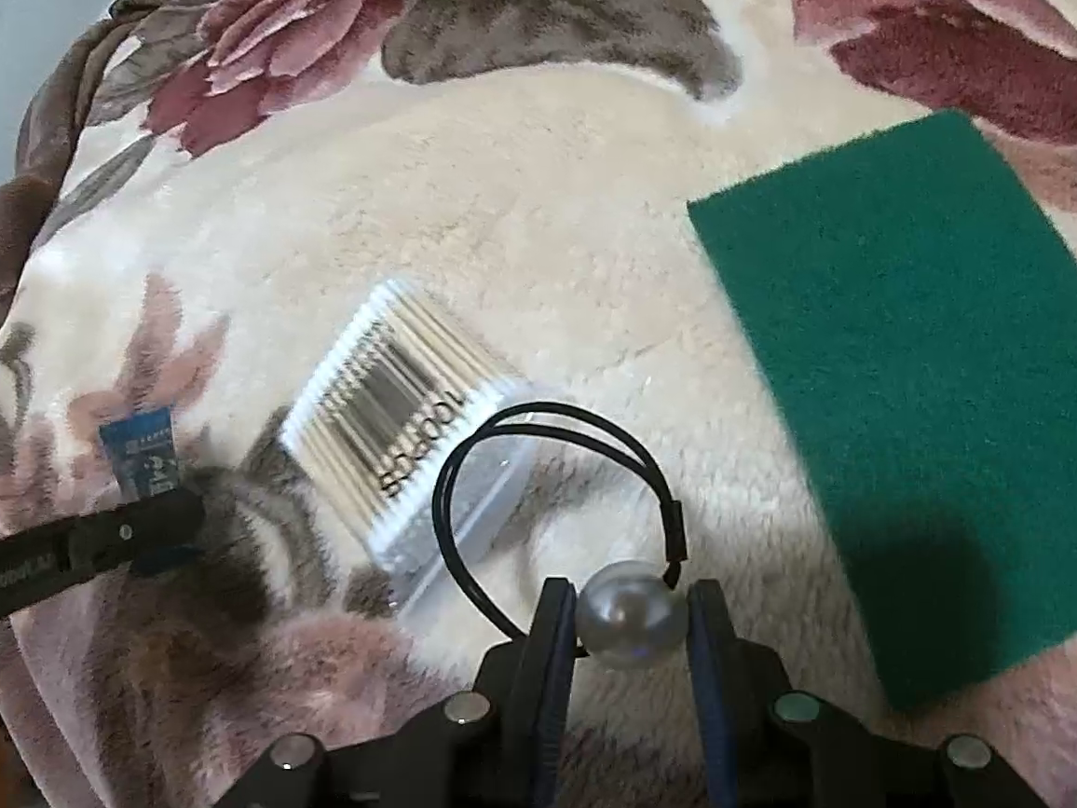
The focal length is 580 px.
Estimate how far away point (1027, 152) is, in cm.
13.8
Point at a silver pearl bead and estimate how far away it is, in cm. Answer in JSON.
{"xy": [630, 616], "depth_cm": 10.6}
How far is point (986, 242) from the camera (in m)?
0.124
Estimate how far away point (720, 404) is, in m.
0.149
